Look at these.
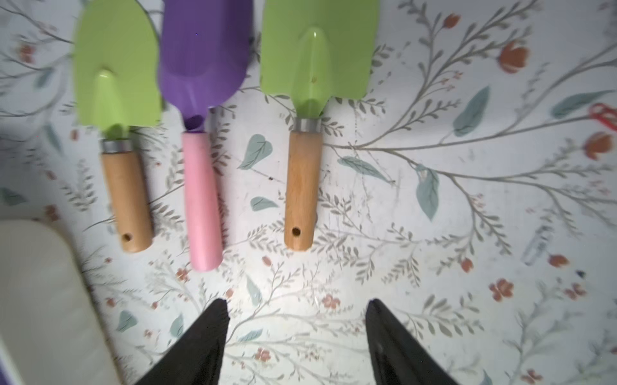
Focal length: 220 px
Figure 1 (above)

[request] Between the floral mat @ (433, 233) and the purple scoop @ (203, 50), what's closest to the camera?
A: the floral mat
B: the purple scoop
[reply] B: the purple scoop
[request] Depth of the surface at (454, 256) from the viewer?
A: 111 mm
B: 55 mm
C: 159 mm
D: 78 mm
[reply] C: 159 mm
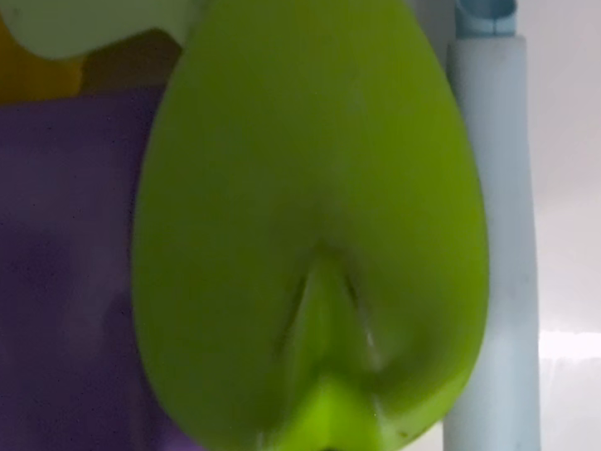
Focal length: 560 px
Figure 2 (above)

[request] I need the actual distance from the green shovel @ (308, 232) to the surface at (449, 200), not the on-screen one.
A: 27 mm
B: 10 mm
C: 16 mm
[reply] A: 27 mm
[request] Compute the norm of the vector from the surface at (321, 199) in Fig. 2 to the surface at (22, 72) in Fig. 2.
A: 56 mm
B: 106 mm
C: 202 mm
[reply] A: 56 mm
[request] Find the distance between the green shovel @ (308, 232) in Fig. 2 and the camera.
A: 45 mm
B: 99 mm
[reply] B: 99 mm
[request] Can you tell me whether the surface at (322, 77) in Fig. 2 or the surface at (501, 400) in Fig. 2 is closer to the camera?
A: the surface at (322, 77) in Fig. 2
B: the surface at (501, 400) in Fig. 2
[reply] A: the surface at (322, 77) in Fig. 2
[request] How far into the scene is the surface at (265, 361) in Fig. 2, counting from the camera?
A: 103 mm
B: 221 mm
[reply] A: 103 mm
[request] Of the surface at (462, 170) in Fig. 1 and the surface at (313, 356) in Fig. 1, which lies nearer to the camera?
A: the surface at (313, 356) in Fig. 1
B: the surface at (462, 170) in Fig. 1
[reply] B: the surface at (462, 170) in Fig. 1
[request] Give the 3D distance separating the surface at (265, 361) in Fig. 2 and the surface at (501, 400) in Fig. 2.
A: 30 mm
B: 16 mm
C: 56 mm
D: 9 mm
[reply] C: 56 mm
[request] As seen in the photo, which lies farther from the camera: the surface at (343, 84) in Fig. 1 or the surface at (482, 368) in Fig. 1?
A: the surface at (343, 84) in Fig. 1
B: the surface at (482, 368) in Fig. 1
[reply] B: the surface at (482, 368) in Fig. 1
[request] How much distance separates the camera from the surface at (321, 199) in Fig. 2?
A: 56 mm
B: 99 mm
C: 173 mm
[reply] B: 99 mm
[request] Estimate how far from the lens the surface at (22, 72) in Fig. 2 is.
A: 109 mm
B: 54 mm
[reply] A: 109 mm
